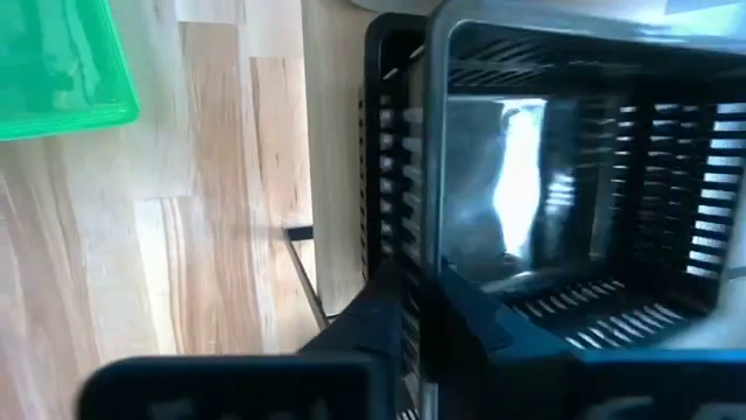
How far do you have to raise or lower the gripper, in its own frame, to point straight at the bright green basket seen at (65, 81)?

5.0 cm up

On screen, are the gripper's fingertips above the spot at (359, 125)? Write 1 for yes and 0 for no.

0

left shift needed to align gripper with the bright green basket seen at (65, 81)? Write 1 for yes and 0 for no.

1

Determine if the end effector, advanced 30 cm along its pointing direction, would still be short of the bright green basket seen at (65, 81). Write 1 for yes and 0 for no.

0

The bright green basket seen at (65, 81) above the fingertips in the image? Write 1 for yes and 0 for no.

1

